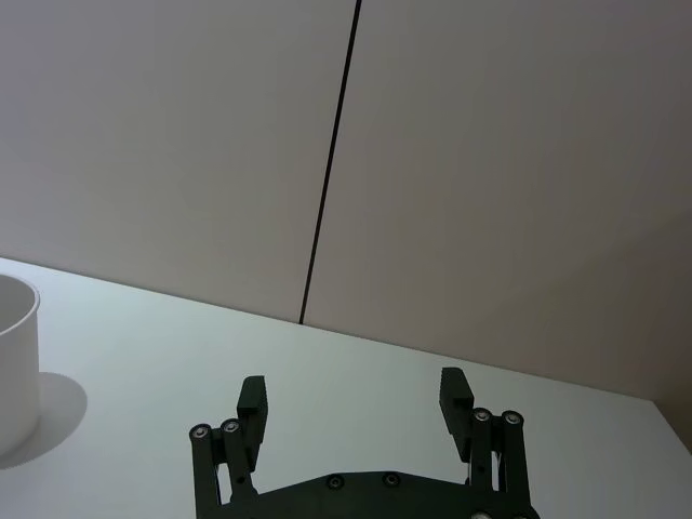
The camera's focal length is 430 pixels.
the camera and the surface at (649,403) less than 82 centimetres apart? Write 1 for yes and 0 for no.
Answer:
1
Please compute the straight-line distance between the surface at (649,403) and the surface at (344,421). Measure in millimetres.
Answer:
Approximately 370 millimetres.
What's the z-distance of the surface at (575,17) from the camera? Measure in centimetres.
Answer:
It's about 33 centimetres away.
